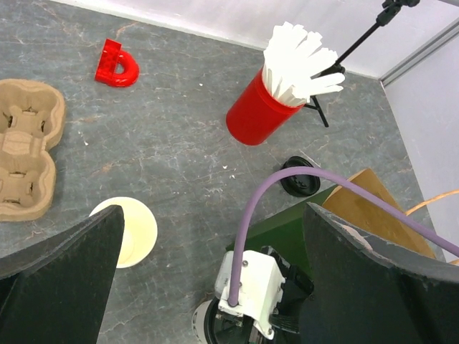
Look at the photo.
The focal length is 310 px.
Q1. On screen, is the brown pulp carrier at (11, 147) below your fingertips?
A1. No

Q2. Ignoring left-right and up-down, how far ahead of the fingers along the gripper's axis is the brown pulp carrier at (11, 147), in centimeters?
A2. Roughly 22.1 cm

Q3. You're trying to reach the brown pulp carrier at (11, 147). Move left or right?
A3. Left

